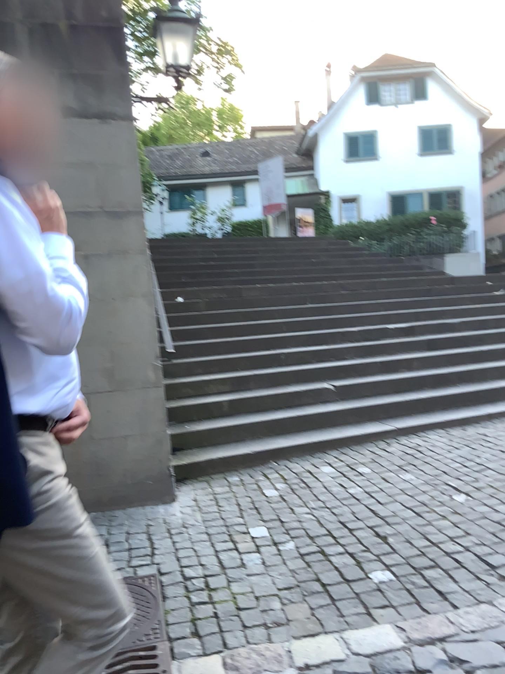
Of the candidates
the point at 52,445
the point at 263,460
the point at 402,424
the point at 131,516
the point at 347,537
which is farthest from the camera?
the point at 402,424

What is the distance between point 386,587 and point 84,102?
3237mm

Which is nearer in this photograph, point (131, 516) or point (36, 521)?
point (36, 521)

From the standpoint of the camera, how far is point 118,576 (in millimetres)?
2674

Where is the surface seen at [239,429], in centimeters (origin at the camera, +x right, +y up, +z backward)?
(-10, -83, -466)

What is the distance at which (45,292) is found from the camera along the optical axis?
1047 millimetres

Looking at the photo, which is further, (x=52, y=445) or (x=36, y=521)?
(x=52, y=445)

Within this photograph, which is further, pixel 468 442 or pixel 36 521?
pixel 468 442

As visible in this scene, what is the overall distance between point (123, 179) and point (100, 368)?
122 cm

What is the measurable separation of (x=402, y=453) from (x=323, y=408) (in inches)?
36.2

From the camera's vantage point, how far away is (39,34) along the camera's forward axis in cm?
349

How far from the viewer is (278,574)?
2664 millimetres

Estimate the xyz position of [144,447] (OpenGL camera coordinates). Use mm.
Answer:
(-690, -762, -3613)

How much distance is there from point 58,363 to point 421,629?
1.84 meters

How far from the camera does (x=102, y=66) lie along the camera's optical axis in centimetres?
352

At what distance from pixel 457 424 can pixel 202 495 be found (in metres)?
2.38

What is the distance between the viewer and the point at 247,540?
9.93 feet

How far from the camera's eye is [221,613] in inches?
93.2

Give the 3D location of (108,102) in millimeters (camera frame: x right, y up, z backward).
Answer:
(-912, 1439, -3547)

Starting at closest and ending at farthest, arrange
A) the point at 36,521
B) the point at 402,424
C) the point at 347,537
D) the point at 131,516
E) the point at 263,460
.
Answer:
1. the point at 36,521
2. the point at 347,537
3. the point at 131,516
4. the point at 263,460
5. the point at 402,424

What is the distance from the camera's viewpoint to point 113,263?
3.57m

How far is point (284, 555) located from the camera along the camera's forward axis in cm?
284

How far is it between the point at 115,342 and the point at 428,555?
86.0 inches
